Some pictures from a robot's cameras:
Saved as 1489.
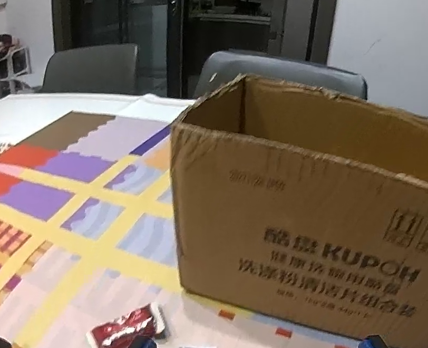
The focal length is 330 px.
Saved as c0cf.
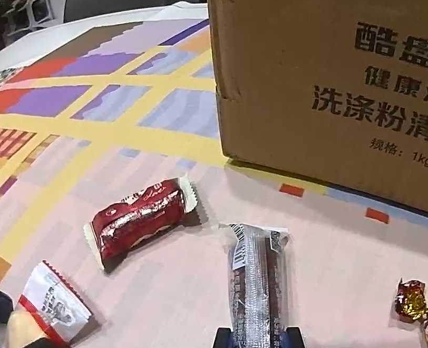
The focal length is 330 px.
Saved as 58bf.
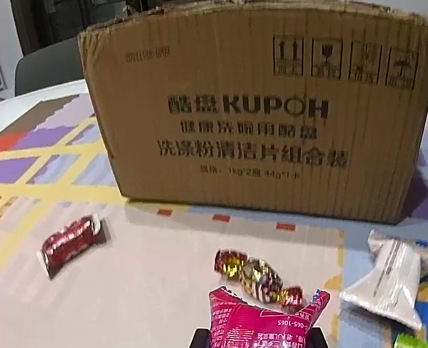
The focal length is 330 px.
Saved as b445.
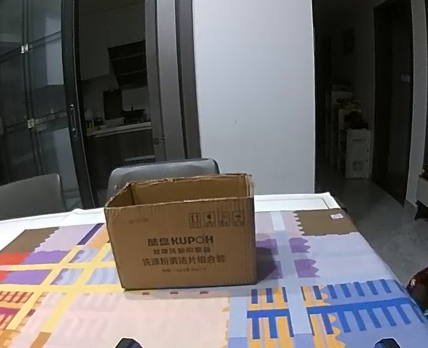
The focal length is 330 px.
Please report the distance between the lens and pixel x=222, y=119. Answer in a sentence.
Looking through the camera, pixel x=222, y=119 is about 166.5 centimetres away.

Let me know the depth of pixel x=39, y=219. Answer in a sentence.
The depth of pixel x=39, y=219 is 100.0 centimetres.

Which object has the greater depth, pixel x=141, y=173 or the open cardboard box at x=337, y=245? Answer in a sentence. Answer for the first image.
Between pixel x=141, y=173 and the open cardboard box at x=337, y=245, the more distant from the lens is pixel x=141, y=173.

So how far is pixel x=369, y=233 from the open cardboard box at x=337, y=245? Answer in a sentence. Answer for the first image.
Measured point to point, pixel x=369, y=233 and the open cardboard box at x=337, y=245 are 2.2 centimetres apart.

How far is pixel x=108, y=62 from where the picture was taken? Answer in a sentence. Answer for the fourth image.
From the look of it, pixel x=108, y=62 is 370.9 centimetres from the camera.

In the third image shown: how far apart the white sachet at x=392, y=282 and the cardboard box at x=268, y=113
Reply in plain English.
Straight-line distance, the white sachet at x=392, y=282 to the cardboard box at x=268, y=113: 12.3 centimetres.

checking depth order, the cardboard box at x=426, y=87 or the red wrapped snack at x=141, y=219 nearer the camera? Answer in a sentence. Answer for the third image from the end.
Looking at the cardboard box at x=426, y=87 and the red wrapped snack at x=141, y=219, the camera sits closer to the cardboard box.

